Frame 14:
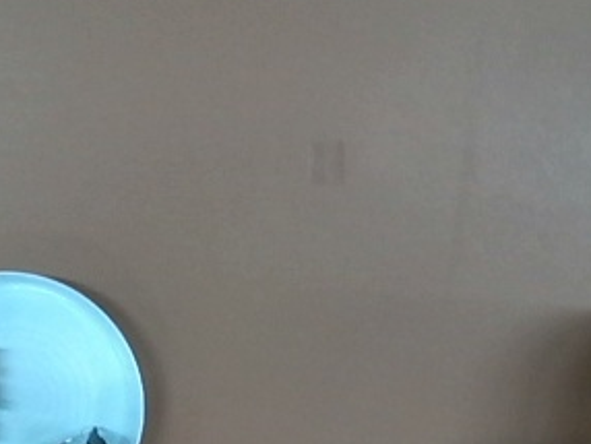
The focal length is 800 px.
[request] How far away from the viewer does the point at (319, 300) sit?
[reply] 0.557 m
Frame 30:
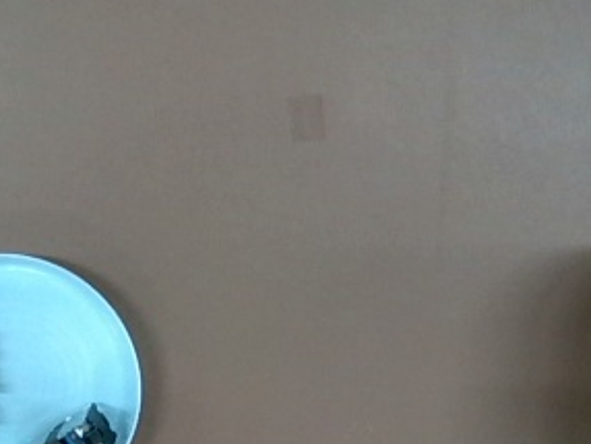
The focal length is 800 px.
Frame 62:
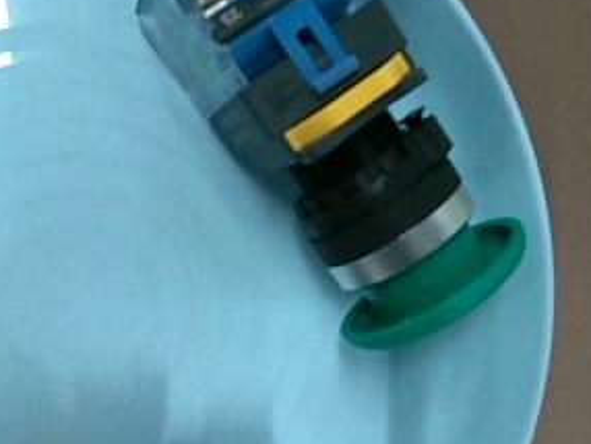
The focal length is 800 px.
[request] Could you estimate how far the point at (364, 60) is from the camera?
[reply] 0.135 m
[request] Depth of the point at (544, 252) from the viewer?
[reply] 0.158 m
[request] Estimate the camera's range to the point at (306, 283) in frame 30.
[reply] 0.551 m
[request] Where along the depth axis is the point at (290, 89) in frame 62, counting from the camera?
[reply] 0.132 m
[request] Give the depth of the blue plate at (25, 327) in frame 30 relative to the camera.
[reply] 0.540 m
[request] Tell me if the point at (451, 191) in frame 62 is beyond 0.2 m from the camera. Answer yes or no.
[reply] No
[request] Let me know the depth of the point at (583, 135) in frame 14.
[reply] 0.566 m
